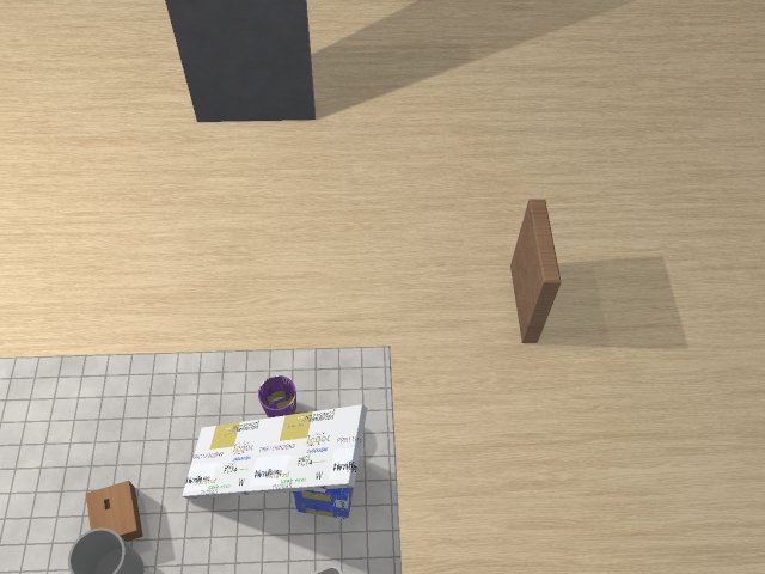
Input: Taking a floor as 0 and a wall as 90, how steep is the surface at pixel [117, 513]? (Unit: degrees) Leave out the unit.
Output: 0
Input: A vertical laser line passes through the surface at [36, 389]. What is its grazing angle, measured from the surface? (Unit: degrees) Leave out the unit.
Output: 90
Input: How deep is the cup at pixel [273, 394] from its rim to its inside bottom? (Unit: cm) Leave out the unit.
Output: 5
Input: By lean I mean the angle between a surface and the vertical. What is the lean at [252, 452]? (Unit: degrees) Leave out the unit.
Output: 55
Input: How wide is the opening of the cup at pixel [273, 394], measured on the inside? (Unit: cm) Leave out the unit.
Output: 4
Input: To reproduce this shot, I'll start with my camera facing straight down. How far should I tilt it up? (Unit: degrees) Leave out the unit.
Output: 32
